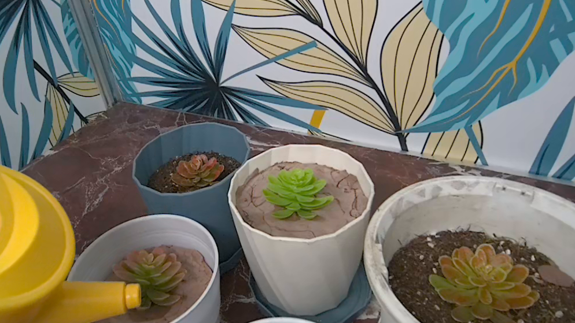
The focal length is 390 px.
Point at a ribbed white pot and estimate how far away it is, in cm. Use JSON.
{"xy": [511, 209], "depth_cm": 31.4}
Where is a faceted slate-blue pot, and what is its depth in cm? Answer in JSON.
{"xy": [202, 204], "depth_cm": 39.9}
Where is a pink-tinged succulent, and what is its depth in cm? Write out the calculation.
Pixel: (480, 283)
Endpoints: (461, 322), (504, 253)
Span in the image = sqrt((504 - 461)^2 + (322 - 253)^2) = 81 px
True span: about 5.8 cm
Depth = focal length * true span / span in the image = 390 * 5.8 / 81 = 27.9 cm
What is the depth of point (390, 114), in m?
0.617
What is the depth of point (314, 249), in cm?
32.2
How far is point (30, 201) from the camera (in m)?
0.235
